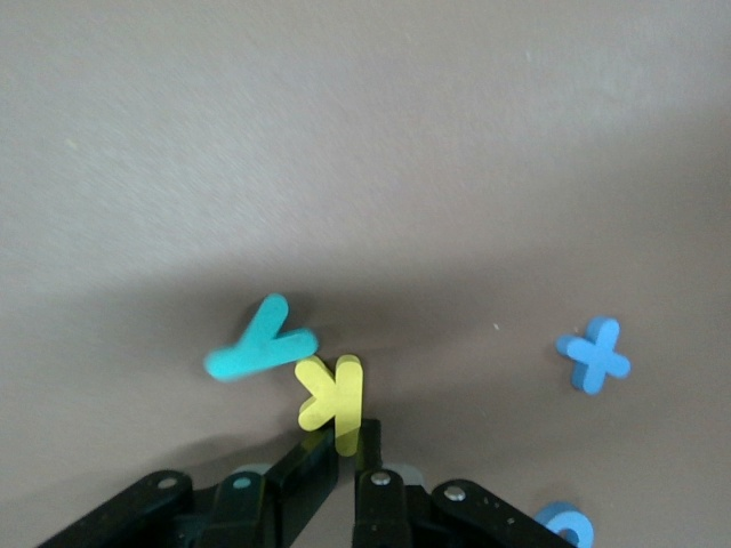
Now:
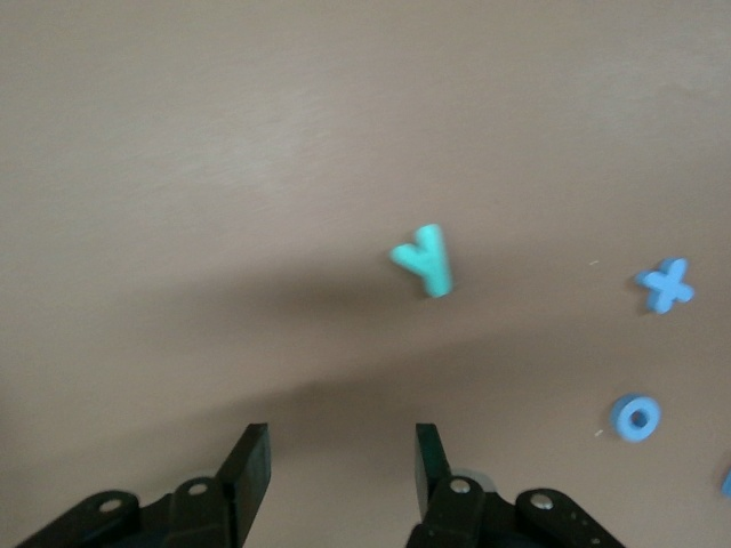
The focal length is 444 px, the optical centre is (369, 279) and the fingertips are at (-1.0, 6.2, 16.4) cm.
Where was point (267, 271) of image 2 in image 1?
out of view
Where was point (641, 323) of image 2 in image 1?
[566, 407]
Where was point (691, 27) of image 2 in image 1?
[612, 13]
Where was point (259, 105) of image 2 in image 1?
out of view
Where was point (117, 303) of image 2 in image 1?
out of view
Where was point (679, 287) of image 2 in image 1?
[611, 358]
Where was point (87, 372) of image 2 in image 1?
out of view
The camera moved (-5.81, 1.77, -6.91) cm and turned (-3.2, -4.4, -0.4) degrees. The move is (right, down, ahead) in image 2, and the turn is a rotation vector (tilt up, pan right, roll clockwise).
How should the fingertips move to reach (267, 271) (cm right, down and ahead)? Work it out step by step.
In image 1: out of view, so can't triangulate
Depth ≈ 20.8 cm
Right of the camera = (x - centre x) * depth / focal length = (267 - 369) * 20.8 / 444 = -4.8 cm
Down from the camera = (y - centre y) * depth / focal length = (271 - 279) * 20.8 / 444 = -0.4 cm
From the fingertips = (right, down, depth) - fingertips = (-4.8, -0.4, 20.8) - (-1.0, 6.2, 16.4) = (-3.8, -6.6, 4.4) cm
If I closed now, would that point be between the fingertips? no
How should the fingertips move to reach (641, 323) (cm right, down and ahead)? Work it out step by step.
In image 1: (566, 407)
Lens distortion: small
Without the rotation = (566, 407) rotated by (3.2, 4.4, 0.4) degrees = (604, 386)
Disparity in y = 386 - 323 = 63 px
Pixels from centre = 386 - 279 = 107 px
Depth = (focal length * move down - pixels from centre * move ahead) / disparity = (444 * 1.77 - 107 * (-6.91)) / 63 = (785.88 - (-739.37)) / 63 = 1525.25 / 63 = 24.2 cm
Right of the camera = (x - centre x) * depth / focal length = (641 - 369) * 24.2 / 444 = 14.8 cm
Down from the camera = (y - centre y) * depth / focal length = (323 - 279) * 24.2 / 444 = 2.4 cm
From the fingertips = (right, down, depth) - fingertips = (14.8, 2.4, 24.2) - (-1.0, 6.2, 16.4) = (15.8, -3.8, 7.8) cm
If I closed now, would that point be between the fingertips? no
